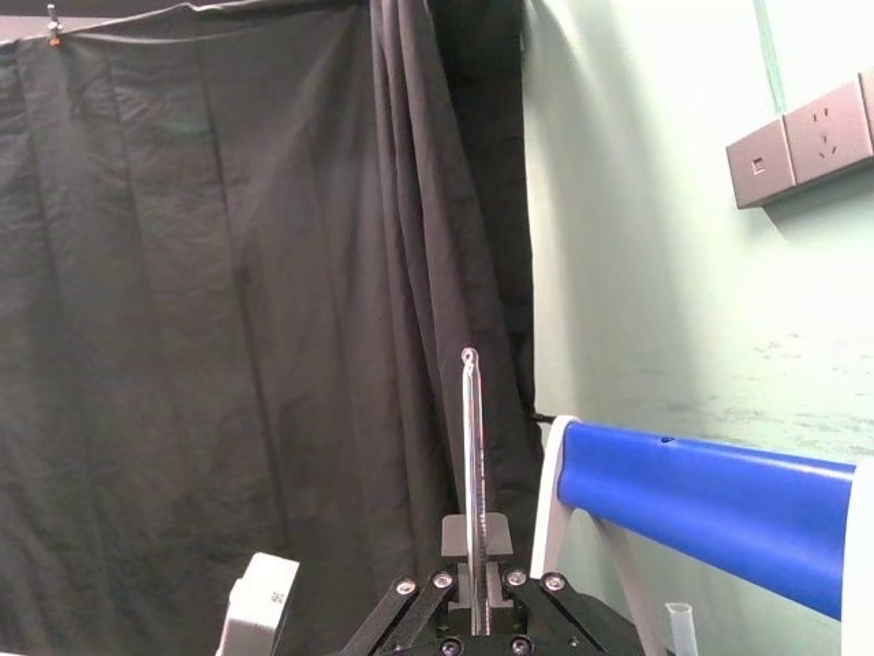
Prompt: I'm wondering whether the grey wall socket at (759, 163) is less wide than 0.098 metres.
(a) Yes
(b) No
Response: (a) Yes

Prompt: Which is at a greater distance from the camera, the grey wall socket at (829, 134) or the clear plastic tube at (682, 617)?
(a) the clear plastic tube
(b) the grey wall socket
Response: (b) the grey wall socket

